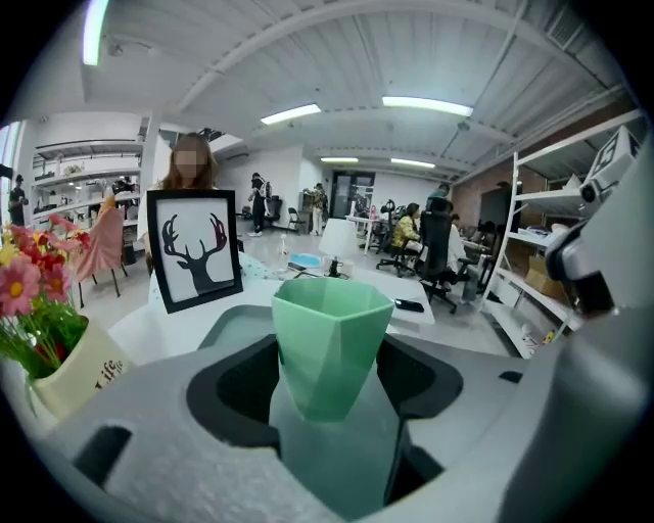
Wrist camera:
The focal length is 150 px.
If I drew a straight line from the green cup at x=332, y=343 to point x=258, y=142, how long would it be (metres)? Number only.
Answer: 5.54
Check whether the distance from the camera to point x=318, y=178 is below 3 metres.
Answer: no
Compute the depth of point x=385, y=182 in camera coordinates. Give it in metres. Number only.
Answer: 5.10
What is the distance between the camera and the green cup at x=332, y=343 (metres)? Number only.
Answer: 0.06
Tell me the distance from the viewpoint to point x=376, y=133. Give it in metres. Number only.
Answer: 3.04
